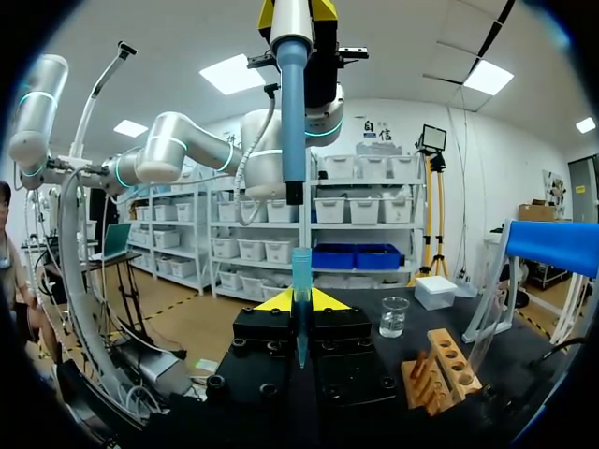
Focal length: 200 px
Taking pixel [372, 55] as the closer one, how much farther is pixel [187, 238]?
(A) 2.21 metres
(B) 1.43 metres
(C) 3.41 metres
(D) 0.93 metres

B

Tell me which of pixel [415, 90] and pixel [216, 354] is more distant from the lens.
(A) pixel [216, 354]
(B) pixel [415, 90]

B

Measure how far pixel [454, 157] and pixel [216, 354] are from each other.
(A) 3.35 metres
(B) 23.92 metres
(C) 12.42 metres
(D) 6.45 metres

A

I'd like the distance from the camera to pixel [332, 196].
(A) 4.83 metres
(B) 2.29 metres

B

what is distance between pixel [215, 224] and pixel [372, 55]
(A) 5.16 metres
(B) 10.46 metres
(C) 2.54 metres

C

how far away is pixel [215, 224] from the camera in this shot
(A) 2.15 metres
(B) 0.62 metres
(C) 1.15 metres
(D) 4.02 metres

A

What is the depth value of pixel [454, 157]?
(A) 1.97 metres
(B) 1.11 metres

A

